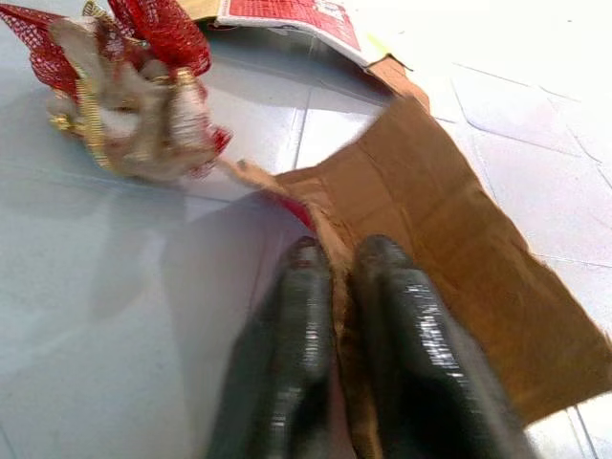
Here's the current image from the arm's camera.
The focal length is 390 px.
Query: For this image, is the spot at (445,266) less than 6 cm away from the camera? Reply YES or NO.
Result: NO
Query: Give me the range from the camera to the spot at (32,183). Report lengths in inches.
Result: 4.5 in
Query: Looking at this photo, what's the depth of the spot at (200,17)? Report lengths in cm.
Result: 19.1 cm
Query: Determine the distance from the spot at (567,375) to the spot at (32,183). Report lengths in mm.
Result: 147 mm
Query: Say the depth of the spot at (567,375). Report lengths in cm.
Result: 8.3 cm
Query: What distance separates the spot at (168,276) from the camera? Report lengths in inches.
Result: 4.2 in
